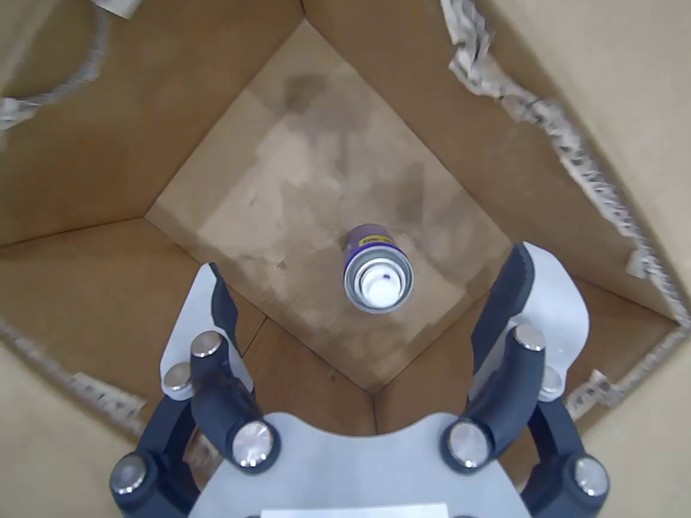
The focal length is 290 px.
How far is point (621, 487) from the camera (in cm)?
15.7
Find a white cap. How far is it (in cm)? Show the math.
Position in the image: (381, 283)
Opposite edges: (377, 264), (384, 307)
Apparent size = √((384 - 377)² + (307 - 264)²) = 44 px
True size ≈ 2.6 cm
Distance from the camera = focal length · true size / apparent size = 290 · 2.6 / 44 = 17.1 cm
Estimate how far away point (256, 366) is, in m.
0.225
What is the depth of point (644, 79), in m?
0.100
